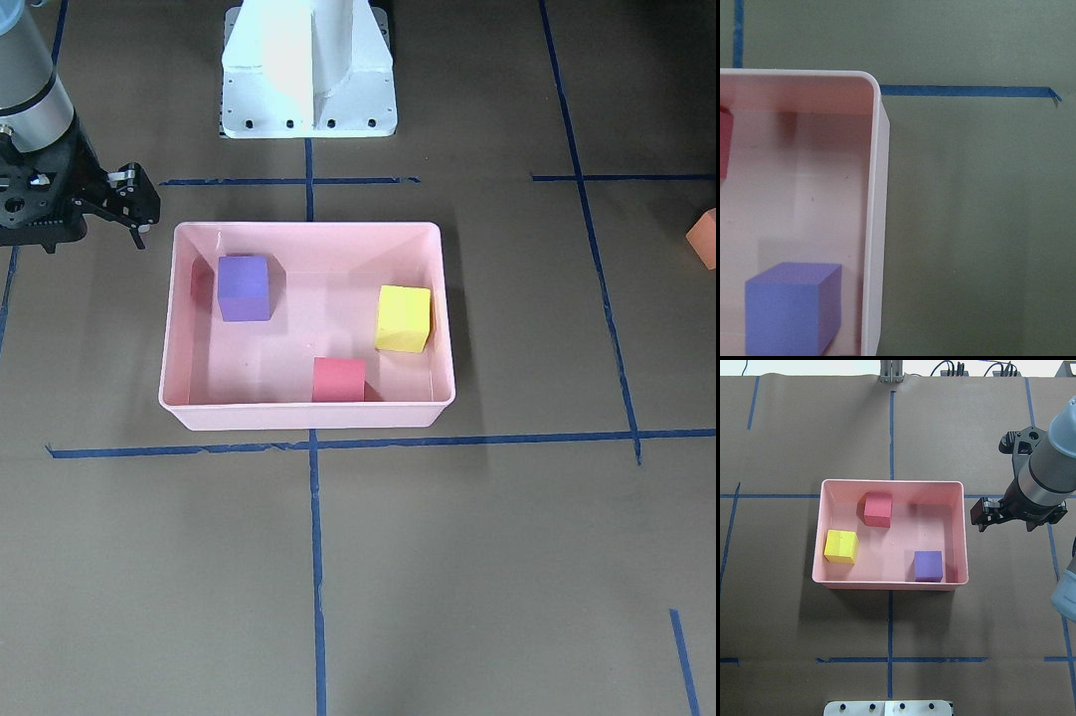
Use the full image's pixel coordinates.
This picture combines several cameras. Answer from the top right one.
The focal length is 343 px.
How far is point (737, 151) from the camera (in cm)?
33.9
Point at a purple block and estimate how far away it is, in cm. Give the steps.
Location: (790, 307)
Opposite edges: (745, 308), (841, 308)
Span in pixels = 841 - 745 = 96 px
Actual span ≈ 8.4 cm
Depth = focal length × actual span / span in pixels = 343 × 8.4 / 96 = 30.0 cm
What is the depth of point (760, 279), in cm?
28.3
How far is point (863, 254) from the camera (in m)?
0.33
